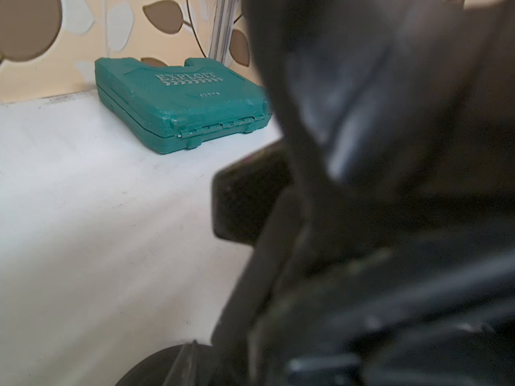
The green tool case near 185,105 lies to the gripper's left.
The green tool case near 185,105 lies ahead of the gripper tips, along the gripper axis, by 28.7 cm.
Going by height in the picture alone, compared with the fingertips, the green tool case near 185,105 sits higher.
